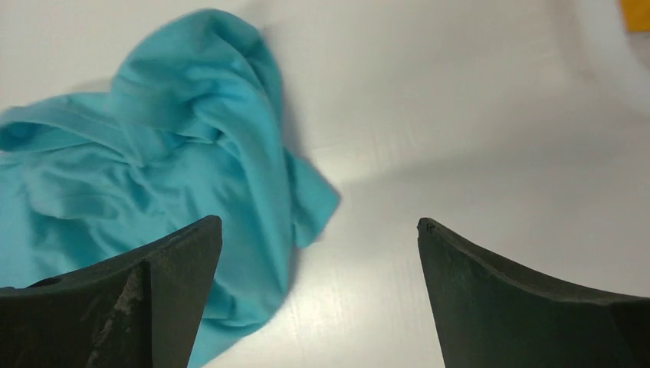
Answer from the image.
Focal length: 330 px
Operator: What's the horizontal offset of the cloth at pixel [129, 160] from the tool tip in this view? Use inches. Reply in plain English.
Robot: I need to move sideways to line up with the cloth at pixel [129, 160], and the move is 5.8 in left.
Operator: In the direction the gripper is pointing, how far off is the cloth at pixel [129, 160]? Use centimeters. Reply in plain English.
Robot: Projected onto the approach axis, the distance from the fingertips to the cloth at pixel [129, 160] comes to 9.1 cm.
